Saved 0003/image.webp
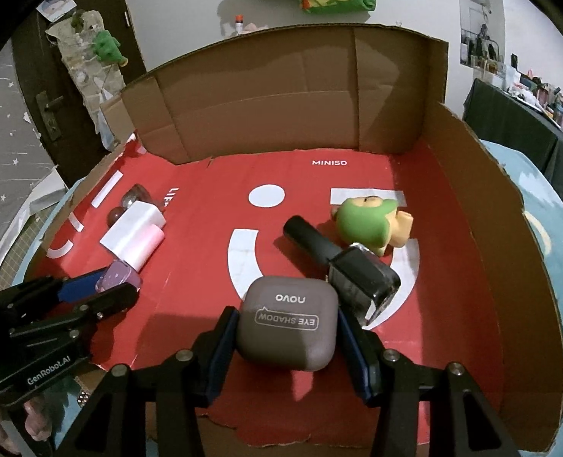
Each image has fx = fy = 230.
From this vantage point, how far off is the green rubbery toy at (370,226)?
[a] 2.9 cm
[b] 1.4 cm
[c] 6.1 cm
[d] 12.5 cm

[d]

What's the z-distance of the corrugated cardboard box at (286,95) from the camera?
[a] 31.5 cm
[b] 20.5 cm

[b]

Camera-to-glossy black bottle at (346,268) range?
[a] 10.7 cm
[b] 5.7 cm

[a]

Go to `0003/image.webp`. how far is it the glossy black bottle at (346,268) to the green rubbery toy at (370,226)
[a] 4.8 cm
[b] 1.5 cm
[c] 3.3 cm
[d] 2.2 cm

[c]

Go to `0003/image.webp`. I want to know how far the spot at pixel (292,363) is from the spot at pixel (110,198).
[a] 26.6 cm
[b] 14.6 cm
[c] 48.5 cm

[a]

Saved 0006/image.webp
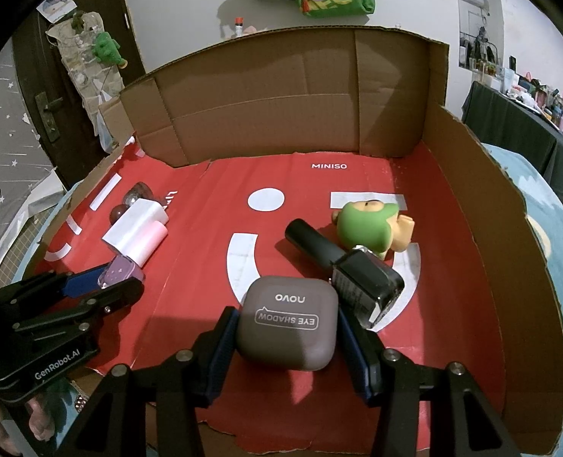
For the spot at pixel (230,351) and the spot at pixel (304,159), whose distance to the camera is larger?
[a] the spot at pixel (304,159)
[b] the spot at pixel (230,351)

[a]

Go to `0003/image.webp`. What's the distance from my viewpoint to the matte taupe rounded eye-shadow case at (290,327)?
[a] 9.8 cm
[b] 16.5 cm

[a]

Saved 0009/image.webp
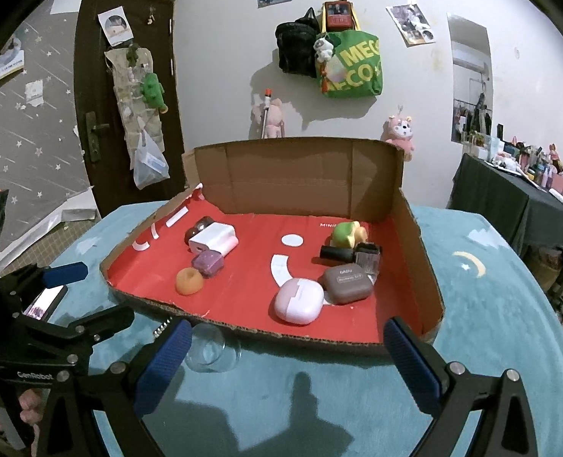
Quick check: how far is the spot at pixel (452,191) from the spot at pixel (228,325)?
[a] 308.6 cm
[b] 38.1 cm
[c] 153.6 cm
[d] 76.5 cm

[c]

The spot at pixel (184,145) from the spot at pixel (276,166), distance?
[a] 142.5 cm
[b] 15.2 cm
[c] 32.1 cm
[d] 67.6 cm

[a]

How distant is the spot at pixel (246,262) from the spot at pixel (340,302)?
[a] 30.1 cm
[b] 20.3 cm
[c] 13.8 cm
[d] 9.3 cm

[c]

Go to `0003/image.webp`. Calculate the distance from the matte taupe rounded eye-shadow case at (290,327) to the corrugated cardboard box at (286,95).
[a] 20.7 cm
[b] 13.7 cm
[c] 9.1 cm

[a]

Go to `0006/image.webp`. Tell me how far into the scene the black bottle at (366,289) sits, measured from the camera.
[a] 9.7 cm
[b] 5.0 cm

[a]

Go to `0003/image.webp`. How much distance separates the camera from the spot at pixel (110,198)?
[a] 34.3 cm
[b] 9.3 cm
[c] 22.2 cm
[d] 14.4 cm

[c]

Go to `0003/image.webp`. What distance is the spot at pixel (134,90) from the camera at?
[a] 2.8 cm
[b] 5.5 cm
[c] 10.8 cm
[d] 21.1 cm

[d]

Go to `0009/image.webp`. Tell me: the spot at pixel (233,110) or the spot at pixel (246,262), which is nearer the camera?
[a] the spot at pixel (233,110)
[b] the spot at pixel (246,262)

[b]

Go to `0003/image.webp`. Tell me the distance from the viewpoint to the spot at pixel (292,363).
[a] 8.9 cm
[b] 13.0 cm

[a]

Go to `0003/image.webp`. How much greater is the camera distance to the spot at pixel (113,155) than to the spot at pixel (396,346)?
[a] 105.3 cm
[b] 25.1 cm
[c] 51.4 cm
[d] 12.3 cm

[d]

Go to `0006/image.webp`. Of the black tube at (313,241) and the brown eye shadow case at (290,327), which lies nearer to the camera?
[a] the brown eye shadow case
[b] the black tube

[a]

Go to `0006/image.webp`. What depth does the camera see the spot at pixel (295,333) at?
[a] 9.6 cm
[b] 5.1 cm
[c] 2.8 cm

[a]

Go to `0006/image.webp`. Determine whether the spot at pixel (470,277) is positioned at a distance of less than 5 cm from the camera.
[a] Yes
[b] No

[b]

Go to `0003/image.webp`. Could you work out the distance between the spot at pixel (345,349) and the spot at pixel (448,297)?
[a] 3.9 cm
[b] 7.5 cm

[b]

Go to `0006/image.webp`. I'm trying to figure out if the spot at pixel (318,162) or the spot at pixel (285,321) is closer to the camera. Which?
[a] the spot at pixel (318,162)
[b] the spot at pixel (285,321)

[b]

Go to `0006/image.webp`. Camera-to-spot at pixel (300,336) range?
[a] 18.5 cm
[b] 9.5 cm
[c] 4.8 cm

[b]

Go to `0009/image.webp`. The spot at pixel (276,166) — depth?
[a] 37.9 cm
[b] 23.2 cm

[a]

